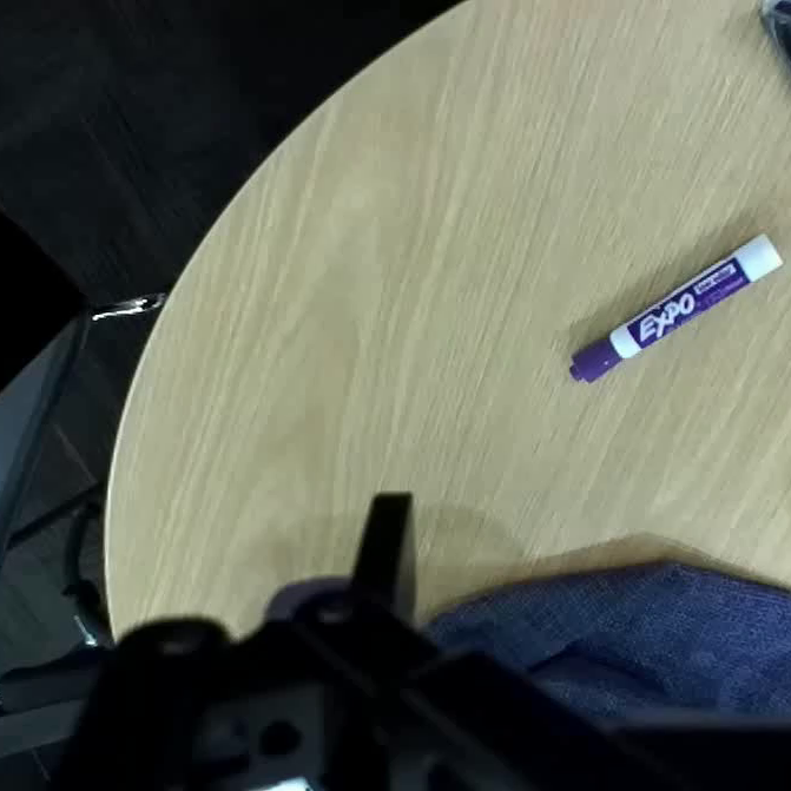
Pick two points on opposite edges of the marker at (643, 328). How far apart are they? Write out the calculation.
Physical span ≈ 12.1 cm
Endpoints: (570, 373), (775, 247)
Span in the image = √((775 − 570)² + (373 − 247)²) = 241 px
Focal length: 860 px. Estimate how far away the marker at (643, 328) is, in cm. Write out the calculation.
Distance = focal length × physical span / span in the image = 860 × 12.1 / 241 = 43.2 cm
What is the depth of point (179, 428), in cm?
51.9
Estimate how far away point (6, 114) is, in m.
1.215
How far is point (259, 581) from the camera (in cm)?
56.3
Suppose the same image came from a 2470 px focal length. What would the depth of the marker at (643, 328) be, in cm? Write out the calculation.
Distance = focal length × physical span / span in the image = 2470 × 12.1 / 241 = 124.0 cm
